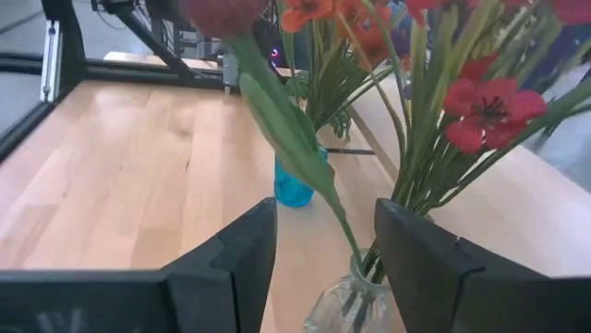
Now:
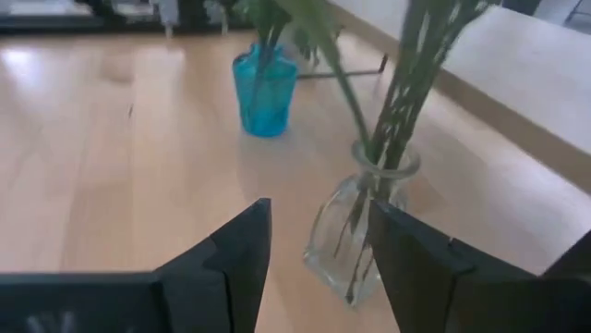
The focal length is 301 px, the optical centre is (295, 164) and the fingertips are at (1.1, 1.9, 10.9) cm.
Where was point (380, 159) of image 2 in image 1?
[369, 272]
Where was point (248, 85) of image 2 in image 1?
[285, 165]
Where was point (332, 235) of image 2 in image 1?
[329, 315]
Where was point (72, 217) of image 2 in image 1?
[133, 258]
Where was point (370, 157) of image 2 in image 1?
[362, 271]
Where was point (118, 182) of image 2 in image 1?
[171, 230]
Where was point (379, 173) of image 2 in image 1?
[367, 285]
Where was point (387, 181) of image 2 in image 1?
[372, 292]
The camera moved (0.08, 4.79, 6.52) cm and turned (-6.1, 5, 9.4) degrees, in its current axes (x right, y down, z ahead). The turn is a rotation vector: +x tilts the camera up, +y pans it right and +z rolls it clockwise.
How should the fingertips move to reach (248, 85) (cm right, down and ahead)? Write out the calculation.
Same point in image 1: (285, 165)
Lens distortion: small
Without the rotation = (285, 165) rotated by (6.1, -5, -9.4) degrees = (256, 137)
Parallax in y = 137 - 85 = 52 px
Pixels from centre = 137 - 164 = -27 px
Depth = (focal length × move down - pixels from centre × move ahead) / parallax = (301 × 4.79 - (-27) × 6.52) / 52 = (1441.79 - (-176.04)) / 52 = 1617.83 / 52 = 31.1 cm
Right of the camera = (x - centre x) × depth / focal length = (248 - 295) × 31.1 / 301 = -4.9 cm
Down from the camera = (y - centre y) × depth / focal length = (85 - 164) × 31.1 / 301 = -8.2 cm
Offset = (right, down, depth) - fingertips = (-4.9, -8.2, 31.1) - (1.1, 1.9, 10.9) = (-6.0, -10.1, 20.2) cm
Between the fingers? no
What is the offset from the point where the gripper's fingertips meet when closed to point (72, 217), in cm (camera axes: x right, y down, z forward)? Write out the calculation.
Same point in image 1: (133, 258)
Lens distortion: small
Without the rotation = (133, 258) rotated by (6.1, -5, -9.4) degrees = (119, 255)
Parallax in x = 119 - 72 = 47 px
Pixels from centre = 119 - 295 = -176 px
Depth = (focal length × move right - pixels from centre × move ahead) / parallax = (301 × 0.08 - (-176) × 6.52) / 47 = (24.08 - (-1147.52)) / 47 = 1171.6 / 47 = 24.9 cm
Right of the camera ≈ -18.6 cm
Down from the camera ≈ 4.5 cm
Offset = (right, down, depth) - fingertips = (-18.6, 4.5, 24.9) - (1.1, 1.9, 10.9) = (-19.7, 2.6, 14.0) cm
Between the fingers? no
